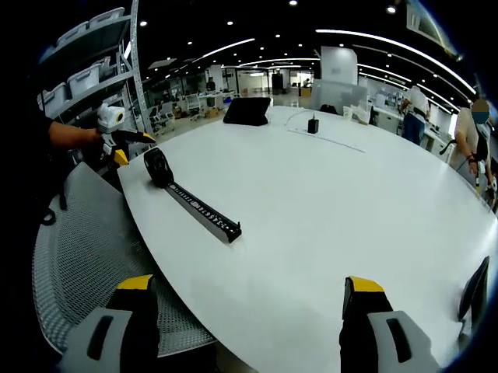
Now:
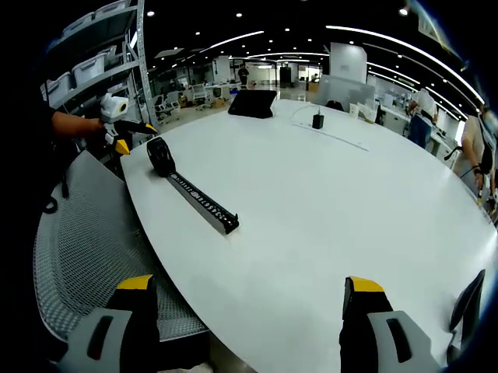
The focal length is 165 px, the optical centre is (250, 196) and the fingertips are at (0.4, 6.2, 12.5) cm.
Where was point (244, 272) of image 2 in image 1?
[249, 279]
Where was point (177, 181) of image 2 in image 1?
[176, 191]
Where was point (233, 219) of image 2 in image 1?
[235, 227]
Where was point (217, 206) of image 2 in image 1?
[218, 215]
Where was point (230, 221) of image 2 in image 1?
[233, 230]
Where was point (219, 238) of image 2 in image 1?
[222, 246]
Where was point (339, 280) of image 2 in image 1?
[340, 281]
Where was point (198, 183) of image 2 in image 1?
[197, 192]
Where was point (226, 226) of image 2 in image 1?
[228, 235]
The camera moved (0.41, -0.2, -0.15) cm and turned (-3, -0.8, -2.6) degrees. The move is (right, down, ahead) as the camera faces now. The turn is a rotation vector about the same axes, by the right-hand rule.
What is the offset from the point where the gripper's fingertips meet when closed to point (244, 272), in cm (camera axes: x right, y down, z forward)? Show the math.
In image 1: (249, 279)
Lens distortion: small
With the camera's turn undone = (249, 279) rotated by (3, 0.8, 2.6) degrees = (248, 268)
Disparity in x = 248 - 244 = 4 px, too small to triangulate
Depth by eye ≈ 17.9 cm
Right of the camera ≈ -0.7 cm
Down from the camera ≈ 8.8 cm
From the fingertips = (right, down, depth) - fingertips = (-0.7, 8.8, 17.9) - (0.4, 6.2, 12.5) = (-1.1, 2.6, 5.4) cm
Would closing now pinch that exact spot? no
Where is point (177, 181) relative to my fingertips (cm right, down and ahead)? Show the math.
In image 1: (176, 191)
Lens distortion: small
With the camera's turn undone = (176, 191) rotated by (3, 0.8, 2.6) degrees = (179, 179)
Disparity in x = 179 - 177 = 2 px, too small to triangulate
Depth by eye ≈ 31.0 cm
Right of the camera ≈ -14.7 cm
Down from the camera ≈ -3.1 cm
From the fingertips = (right, down, depth) - fingertips = (-14.7, -3.1, 31.0) - (0.4, 6.2, 12.5) = (-15.1, -9.3, 18.5) cm
Would closing now pinch that exact spot? no
